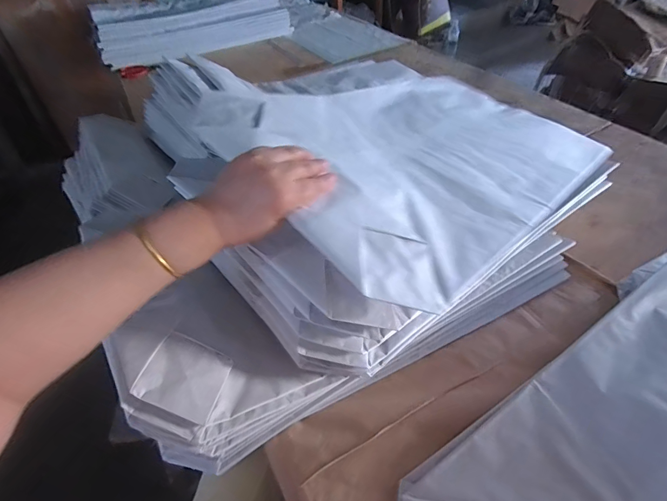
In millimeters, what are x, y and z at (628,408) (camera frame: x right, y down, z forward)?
(332, 177, 426)

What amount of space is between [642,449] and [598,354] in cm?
10.6

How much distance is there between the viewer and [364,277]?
1.024 feet

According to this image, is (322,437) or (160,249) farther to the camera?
(322,437)

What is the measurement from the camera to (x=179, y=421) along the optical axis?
363mm

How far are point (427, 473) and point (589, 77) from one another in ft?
7.236

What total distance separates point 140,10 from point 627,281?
170.8 cm

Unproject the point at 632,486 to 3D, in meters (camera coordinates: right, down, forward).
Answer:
(0.308, 0.243, 0.390)

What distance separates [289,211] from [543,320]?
43.2 centimetres

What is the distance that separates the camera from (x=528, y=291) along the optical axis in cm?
57.8

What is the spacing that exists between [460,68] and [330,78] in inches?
20.03

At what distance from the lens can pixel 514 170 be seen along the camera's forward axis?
1.814ft

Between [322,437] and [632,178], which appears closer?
[322,437]

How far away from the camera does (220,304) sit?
463 millimetres

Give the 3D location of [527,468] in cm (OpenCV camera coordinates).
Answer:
(21.3, 23.8, 41.5)

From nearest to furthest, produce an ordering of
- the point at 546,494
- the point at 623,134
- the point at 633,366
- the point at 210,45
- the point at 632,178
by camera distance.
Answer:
the point at 546,494 < the point at 633,366 < the point at 632,178 < the point at 623,134 < the point at 210,45

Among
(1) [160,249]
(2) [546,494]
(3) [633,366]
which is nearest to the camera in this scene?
(1) [160,249]

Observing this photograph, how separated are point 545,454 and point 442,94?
0.613m

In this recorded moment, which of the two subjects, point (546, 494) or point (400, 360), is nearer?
point (546, 494)

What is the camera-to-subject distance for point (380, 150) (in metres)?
0.520

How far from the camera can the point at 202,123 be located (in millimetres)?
401

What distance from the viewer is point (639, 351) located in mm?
466

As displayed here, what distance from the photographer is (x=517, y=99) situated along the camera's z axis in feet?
3.415
